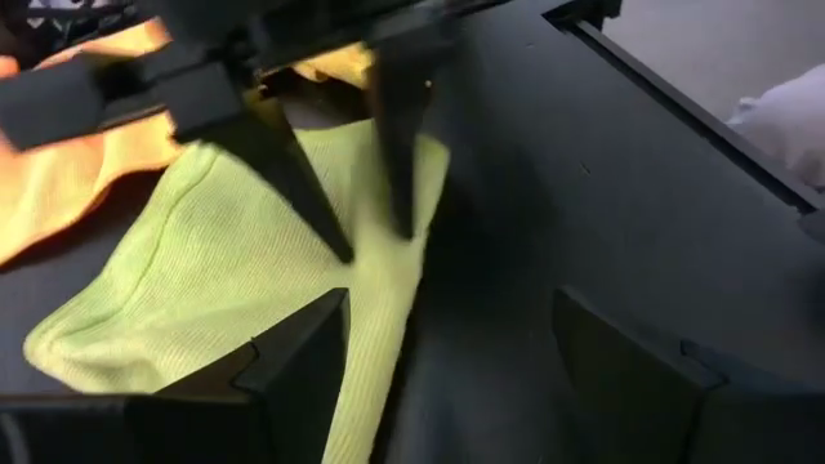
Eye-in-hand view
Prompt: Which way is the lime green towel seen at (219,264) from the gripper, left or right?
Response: left

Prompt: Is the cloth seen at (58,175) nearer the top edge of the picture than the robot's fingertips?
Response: Yes

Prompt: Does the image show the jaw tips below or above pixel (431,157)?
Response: Below

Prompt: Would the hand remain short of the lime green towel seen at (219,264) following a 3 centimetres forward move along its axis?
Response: Yes

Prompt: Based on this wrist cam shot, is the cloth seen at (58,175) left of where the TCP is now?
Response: Yes

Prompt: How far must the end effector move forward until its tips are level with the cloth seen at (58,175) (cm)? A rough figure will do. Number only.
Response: 15

